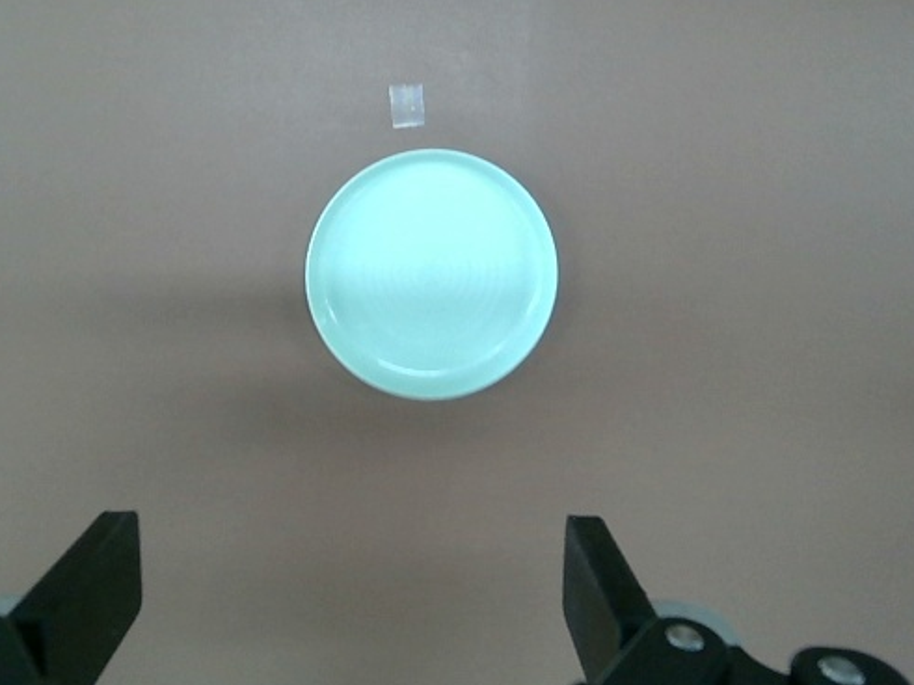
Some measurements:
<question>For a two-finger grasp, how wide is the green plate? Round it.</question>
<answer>19 centimeters</answer>
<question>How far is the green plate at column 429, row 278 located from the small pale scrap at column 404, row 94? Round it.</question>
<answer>14 centimeters</answer>
